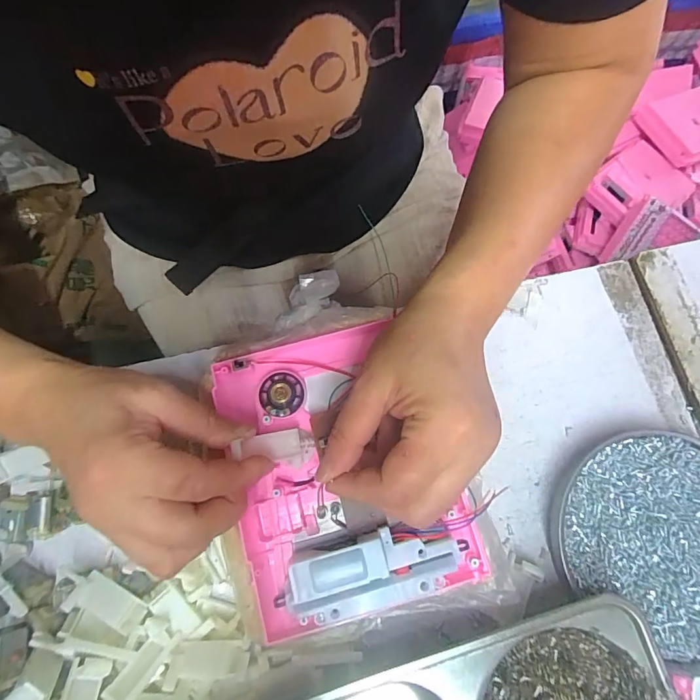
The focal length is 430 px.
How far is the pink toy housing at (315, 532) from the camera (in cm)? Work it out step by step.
Edges: (302, 338), (375, 614)
Real size: about 16.9 cm
Size in pixels = sqrt((375 - 302)^2 + (614 - 338)^2) = 285 px
Distance from the camera = focal length * real size / size in pixels = 430 * 16.9 / 285 = 25.5 cm
